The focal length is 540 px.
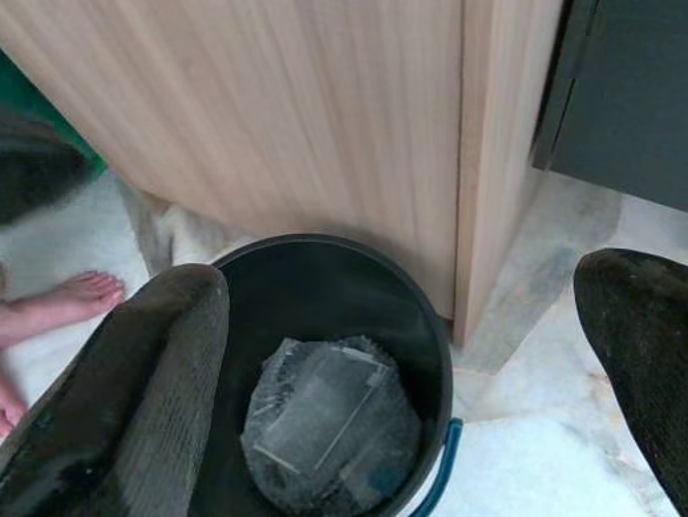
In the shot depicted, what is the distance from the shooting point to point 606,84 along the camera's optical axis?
46.8 centimetres

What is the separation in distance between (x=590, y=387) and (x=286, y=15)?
0.563 m

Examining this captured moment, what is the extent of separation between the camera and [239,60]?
414 mm

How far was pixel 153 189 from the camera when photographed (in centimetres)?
86.6

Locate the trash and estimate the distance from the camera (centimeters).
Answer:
(319, 423), 61.2 centimeters

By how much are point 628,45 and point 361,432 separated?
1.494 ft

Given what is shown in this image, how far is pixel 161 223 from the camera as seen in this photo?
0.903m

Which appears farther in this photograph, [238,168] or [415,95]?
[238,168]

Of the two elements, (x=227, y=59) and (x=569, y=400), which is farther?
(x=569, y=400)

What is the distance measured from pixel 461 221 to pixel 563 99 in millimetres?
166

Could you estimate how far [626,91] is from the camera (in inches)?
18.31

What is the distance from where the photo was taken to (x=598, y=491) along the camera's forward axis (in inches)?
24.12

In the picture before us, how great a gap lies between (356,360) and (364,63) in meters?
0.365

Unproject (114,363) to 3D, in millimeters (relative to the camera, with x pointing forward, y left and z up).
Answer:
(64, 27, -13)

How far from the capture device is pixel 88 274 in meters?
0.886

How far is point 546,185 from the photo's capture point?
77.8 cm

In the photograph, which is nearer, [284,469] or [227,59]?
[227,59]

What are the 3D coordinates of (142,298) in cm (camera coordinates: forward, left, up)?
(8.0, 3.0, -0.6)
